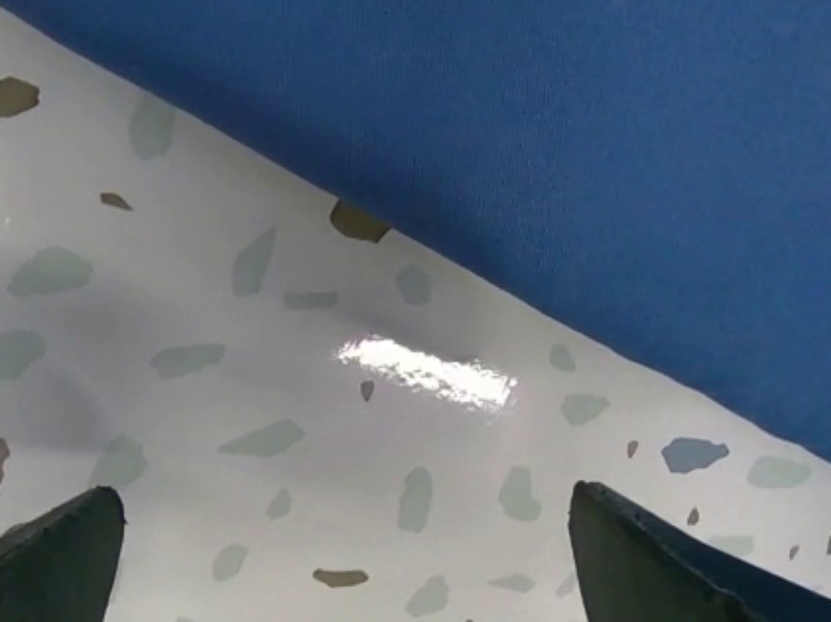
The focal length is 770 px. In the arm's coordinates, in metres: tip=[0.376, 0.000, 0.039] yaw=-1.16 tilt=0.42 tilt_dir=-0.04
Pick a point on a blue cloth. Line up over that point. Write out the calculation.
Blue cloth: pixel (698, 117)
Spot straight below the gripper: (328, 428)
Gap right in the image ≈ 0.075 m
Gap up in the image ≈ 0.065 m
Image right, in the arm's axes = (cos(yaw), sin(yaw)) = (cos(-1.16), sin(-1.16)) = (0.399, -0.917)
Image up, in the arm's axes = (-sin(yaw), cos(yaw)) = (0.917, 0.399)
Move = gap right × image right + gap up × image up = 0.075 × (0.399, -0.917) + 0.065 × (0.917, 0.399) = (0.090, -0.043) m
Target = tip + move = (0.376, 0.000) + (0.090, -0.043) = (0.466, -0.043) m
Distance to move = √(0.090² + (-0.043)²) = 0.100 m
Lined up before moving (within 0.02 m)? 0.100 ≥ 0.02, so no
